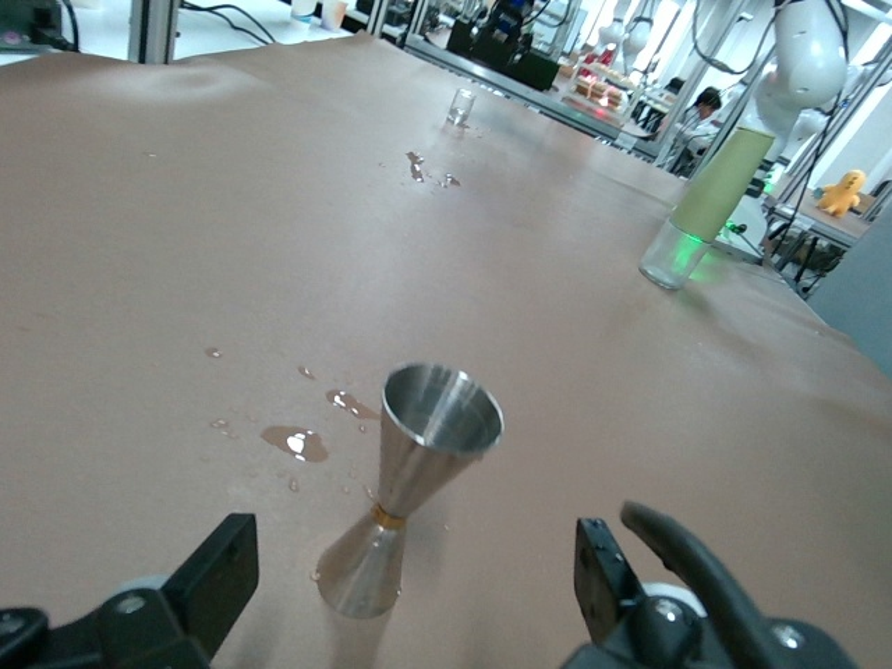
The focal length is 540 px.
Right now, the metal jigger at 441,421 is 6 centimeters from the gripper tips.
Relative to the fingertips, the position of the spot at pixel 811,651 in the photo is lower.
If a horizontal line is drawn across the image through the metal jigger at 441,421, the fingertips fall below it.
